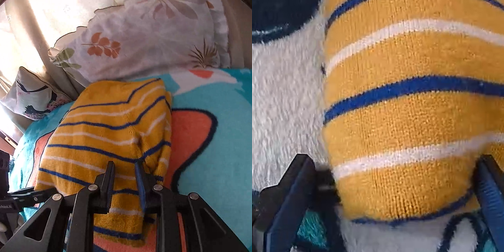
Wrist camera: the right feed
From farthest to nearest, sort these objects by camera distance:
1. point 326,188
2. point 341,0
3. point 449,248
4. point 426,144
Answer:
point 449,248, point 326,188, point 341,0, point 426,144

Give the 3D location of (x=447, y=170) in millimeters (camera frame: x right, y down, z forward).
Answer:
(21, 14, 88)

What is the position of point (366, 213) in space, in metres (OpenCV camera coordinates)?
(-0.004, 0.029, 0.093)

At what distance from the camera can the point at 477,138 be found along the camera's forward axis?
0.10 metres

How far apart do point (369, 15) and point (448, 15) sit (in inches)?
1.11

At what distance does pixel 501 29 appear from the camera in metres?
0.11

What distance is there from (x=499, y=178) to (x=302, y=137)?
8.4 centimetres

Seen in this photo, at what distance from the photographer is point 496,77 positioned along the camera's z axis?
10.2cm

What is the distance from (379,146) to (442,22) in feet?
0.15

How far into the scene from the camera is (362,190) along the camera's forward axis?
91mm

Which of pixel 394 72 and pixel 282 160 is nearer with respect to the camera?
pixel 394 72

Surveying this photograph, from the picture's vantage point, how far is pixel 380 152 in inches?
3.46

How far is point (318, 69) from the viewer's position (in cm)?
14.1

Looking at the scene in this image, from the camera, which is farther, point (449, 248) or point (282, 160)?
point (449, 248)

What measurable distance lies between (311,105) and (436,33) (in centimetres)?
7.0

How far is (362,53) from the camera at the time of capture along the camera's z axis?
0.315 feet

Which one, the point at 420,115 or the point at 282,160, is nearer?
the point at 420,115

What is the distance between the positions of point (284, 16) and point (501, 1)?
11.1 centimetres

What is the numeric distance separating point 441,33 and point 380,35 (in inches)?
0.82

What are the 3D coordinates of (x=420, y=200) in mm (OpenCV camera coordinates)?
(13, 23, 86)

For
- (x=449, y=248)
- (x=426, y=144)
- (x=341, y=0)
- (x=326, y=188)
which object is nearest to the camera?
(x=426, y=144)

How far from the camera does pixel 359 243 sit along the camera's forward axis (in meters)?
0.13

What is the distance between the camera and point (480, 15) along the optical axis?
10.2 cm
